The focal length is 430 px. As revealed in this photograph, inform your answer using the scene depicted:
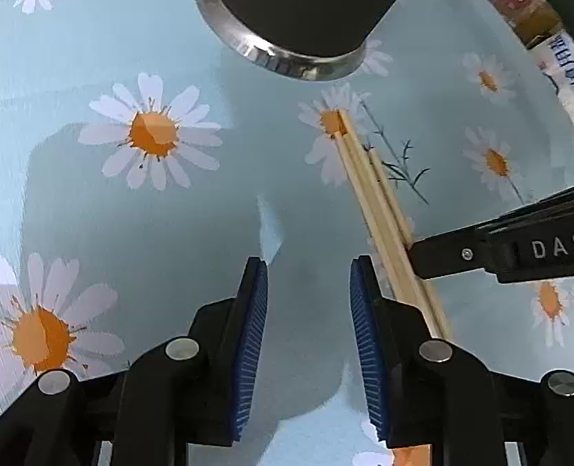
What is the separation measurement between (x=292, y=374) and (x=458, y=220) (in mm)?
138

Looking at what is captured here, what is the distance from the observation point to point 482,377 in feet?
0.234

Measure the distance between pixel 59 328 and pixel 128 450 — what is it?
0.093 m

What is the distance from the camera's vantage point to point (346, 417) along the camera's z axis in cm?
16.5

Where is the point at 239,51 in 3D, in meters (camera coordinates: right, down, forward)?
(-0.027, -0.097, 0.215)

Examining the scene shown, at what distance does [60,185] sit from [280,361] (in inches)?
4.34

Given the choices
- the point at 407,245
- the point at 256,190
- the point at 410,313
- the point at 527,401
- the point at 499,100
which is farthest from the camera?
the point at 499,100

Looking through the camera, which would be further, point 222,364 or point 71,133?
point 71,133

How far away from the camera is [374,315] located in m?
0.096

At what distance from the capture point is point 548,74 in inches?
12.28

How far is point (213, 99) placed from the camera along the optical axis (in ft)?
0.645

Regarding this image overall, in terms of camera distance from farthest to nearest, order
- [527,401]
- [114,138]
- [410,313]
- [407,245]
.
1. [407,245]
2. [114,138]
3. [410,313]
4. [527,401]

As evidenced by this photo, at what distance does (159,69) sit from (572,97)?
0.342 m

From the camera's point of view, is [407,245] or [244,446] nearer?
[244,446]

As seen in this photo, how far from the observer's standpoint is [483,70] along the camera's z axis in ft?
1.083

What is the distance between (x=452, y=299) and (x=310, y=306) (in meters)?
0.083

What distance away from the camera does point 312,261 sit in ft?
0.615

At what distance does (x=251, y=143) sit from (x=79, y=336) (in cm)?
11.6

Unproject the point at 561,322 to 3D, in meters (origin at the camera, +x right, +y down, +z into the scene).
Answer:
(0.186, 0.069, 0.246)

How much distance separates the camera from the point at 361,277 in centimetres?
11.3

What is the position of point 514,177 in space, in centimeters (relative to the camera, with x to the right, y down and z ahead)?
(16.8, -3.7, 28.2)

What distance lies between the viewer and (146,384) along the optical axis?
2.87 inches

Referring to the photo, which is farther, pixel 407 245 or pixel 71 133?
pixel 407 245
